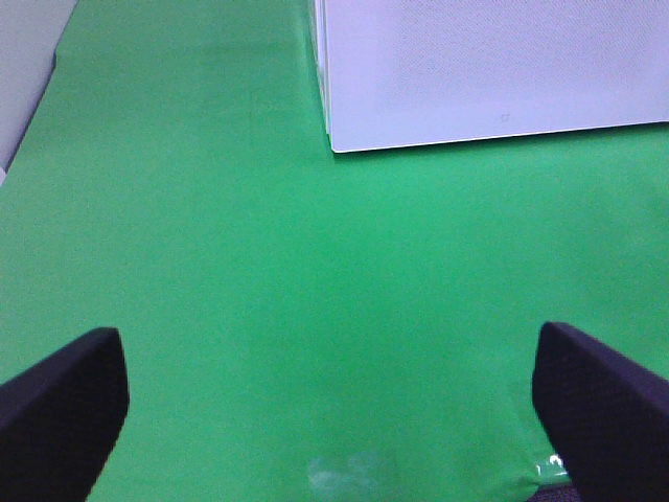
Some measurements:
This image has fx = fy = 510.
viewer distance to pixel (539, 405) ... 12 centimetres
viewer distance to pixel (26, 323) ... 43 centimetres
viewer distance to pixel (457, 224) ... 48 centimetres
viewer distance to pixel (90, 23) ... 75 centimetres
